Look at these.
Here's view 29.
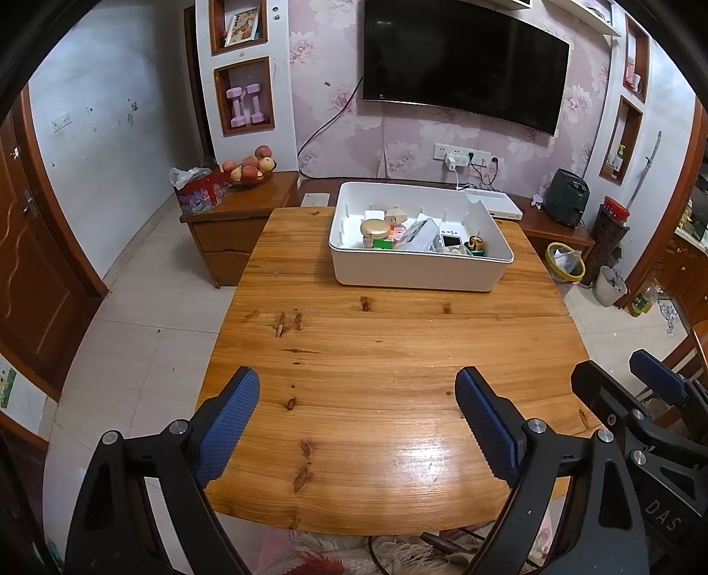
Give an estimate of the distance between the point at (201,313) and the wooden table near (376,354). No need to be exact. 47 in.
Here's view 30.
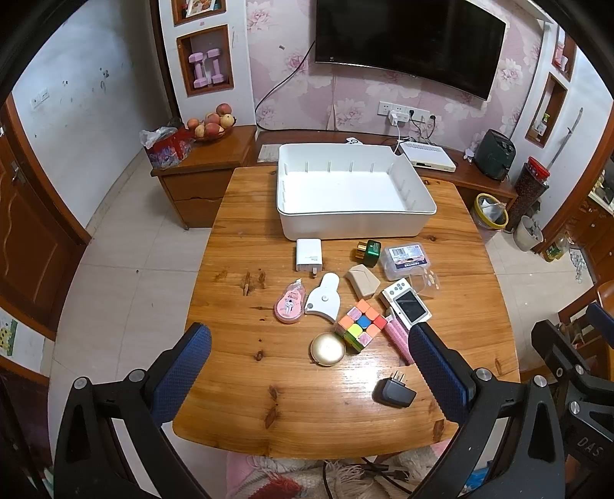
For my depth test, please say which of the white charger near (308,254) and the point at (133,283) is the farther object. The point at (133,283).
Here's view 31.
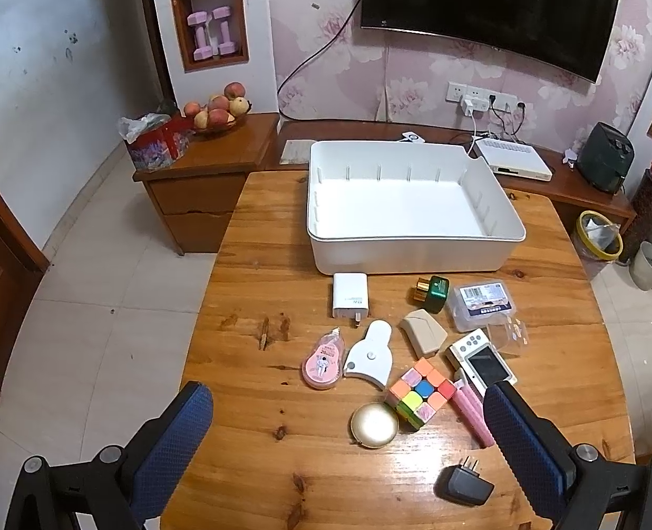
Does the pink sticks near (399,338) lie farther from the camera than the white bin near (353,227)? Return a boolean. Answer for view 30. False
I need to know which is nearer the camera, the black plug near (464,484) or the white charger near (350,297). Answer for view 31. The black plug.
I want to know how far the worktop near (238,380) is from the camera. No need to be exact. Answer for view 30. 12 in.
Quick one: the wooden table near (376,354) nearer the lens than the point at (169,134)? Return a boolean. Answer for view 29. True
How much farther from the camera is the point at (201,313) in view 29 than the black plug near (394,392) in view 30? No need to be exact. 37 in.
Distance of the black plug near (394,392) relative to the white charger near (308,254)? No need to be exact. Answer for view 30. 11 in.
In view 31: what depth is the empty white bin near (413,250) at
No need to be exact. 16 in.
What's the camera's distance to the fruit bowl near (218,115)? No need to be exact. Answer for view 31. 40 in.
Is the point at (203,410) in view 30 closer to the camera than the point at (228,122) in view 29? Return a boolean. True
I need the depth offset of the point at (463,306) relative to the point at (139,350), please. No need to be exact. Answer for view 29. -25 in.
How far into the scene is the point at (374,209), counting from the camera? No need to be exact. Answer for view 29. 23 in.
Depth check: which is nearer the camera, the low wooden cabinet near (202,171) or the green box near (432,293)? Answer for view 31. The green box.
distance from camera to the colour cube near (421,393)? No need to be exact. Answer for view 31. 12 in.
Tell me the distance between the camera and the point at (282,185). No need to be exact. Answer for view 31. 24 in.
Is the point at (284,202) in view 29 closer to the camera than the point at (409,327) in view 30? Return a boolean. False
